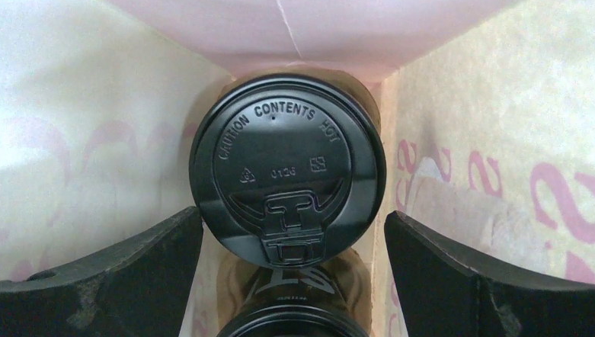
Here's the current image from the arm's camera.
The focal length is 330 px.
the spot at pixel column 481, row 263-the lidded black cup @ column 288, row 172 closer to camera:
The spot at pixel column 481, row 263.
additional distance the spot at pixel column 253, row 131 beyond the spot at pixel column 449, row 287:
4 centimetres.
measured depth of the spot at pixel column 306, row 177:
13 centimetres.
